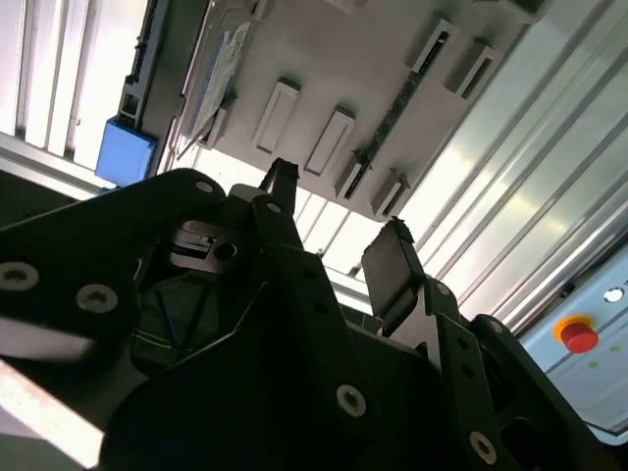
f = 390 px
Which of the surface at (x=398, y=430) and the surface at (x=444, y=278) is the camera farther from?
My answer is the surface at (x=444, y=278).
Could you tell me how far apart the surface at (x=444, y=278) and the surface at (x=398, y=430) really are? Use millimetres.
About 343 mm, straight-line.
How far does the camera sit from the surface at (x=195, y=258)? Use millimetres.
About 104 mm.
